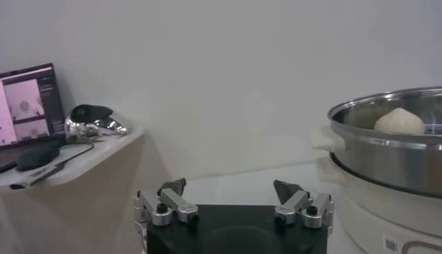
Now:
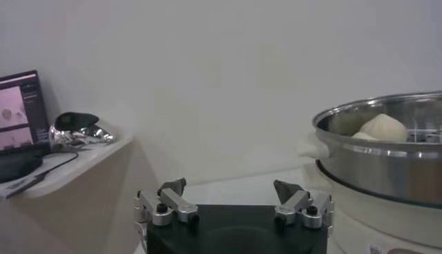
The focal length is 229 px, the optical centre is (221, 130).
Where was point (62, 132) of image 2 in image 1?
[77, 124]
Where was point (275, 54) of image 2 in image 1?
[288, 48]
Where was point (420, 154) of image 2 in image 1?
[440, 146]
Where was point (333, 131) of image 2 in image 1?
[349, 124]
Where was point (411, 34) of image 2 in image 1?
[431, 27]
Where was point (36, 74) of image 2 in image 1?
[52, 67]
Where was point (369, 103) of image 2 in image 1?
[385, 97]
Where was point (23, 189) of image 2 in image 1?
[45, 177]
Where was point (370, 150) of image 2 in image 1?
[387, 142]
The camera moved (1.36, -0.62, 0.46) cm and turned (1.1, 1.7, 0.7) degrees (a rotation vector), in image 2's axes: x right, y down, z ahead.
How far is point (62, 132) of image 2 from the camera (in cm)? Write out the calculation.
Match in image 1: (77, 124)
Lens distortion: small
Corrected for the turn = (77, 124) rotated by (-1.1, -1.7, -0.7) degrees = (67, 130)
Parallax in x = 67 - 62 = 5 px, too small to triangulate
Depth ≈ 65.0 cm
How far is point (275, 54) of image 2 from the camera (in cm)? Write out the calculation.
Match in image 1: (288, 48)
Lens distortion: small
Corrected for the turn = (288, 48) rotated by (-1.1, -1.7, -0.7) degrees = (279, 53)
Parallax in x = 279 - 275 = 4 px, too small to triangulate
Depth ≈ 64.6 cm
